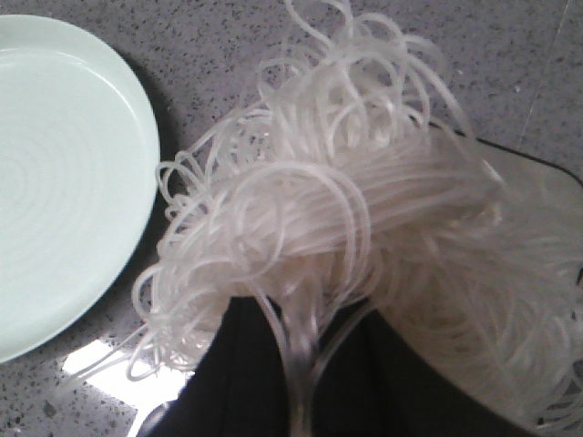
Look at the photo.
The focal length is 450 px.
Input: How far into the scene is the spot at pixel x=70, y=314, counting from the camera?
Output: ~7.9 inches
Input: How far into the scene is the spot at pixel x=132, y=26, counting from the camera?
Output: ~10.3 inches
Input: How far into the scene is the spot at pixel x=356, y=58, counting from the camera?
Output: ~6.0 inches
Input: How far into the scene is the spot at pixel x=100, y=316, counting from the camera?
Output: ~8.6 inches
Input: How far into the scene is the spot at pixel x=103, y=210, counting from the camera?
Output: ~9.0 inches
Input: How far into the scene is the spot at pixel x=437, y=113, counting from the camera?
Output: ~9.5 inches
